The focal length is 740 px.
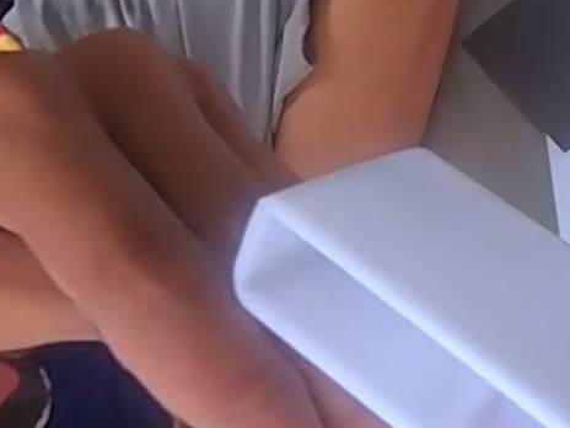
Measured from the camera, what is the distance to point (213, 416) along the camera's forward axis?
115mm

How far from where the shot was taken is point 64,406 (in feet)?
1.305

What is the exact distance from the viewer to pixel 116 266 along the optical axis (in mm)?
119

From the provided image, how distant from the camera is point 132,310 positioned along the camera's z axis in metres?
0.118

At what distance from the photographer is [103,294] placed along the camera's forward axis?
12.0cm

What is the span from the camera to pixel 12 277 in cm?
15.2
